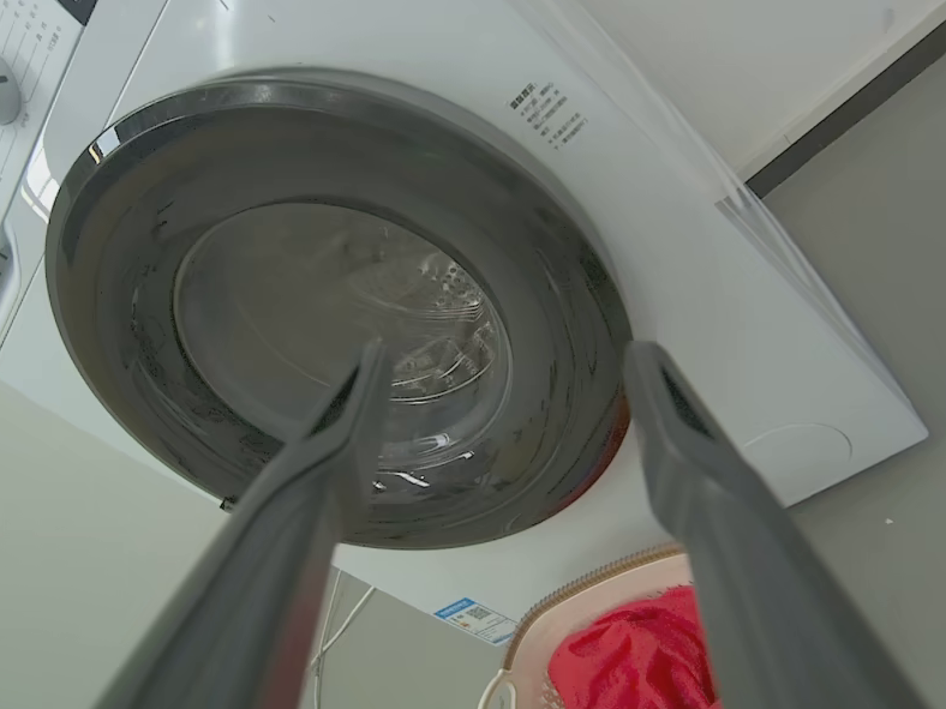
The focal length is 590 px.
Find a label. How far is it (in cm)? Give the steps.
Position in the image: (543, 104)
Edges: (524, 86), (574, 137)
Size in the image = sqrt((574 - 524)^2 + (137 - 86)^2) = 71 px
True size ≈ 4.7 cm
Depth = focal length * true size / size in the image = 590 * 4.7 / 71 = 39.1 cm
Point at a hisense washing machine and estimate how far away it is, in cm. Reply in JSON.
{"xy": [270, 158], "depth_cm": 38.1}
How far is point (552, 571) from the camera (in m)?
0.697
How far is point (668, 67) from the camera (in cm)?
91.2
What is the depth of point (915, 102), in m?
0.868
